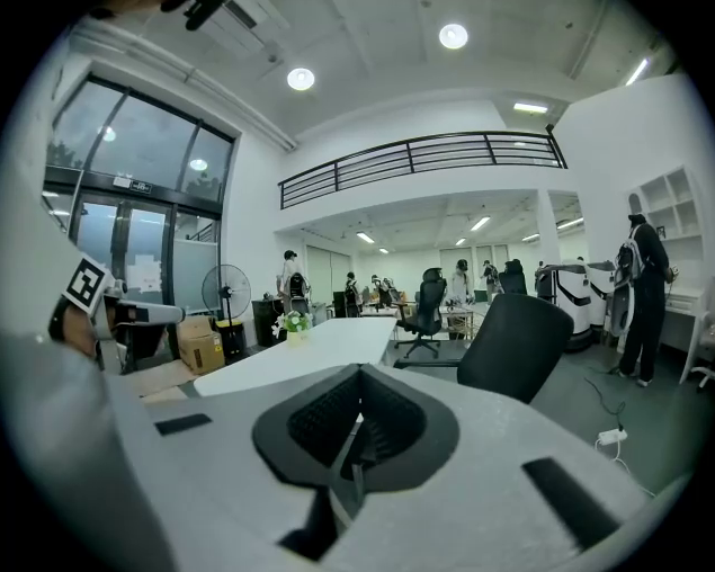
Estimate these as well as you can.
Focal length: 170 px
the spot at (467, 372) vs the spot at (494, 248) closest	spot at (467, 372)
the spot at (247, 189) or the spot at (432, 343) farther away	spot at (247, 189)
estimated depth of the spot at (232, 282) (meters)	2.65
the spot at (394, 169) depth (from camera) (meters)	2.74
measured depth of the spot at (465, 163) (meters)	2.27
